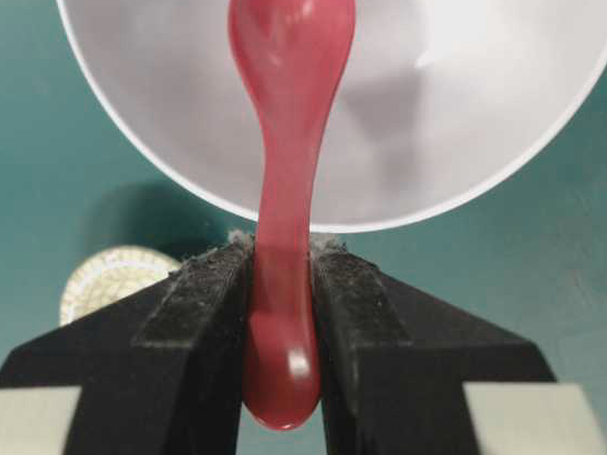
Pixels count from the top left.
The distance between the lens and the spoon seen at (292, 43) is 16.8 cm.
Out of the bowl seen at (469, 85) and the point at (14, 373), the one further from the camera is the bowl seen at (469, 85).
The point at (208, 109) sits 22.8 cm from the camera.
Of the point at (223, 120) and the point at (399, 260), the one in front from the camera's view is the point at (223, 120).
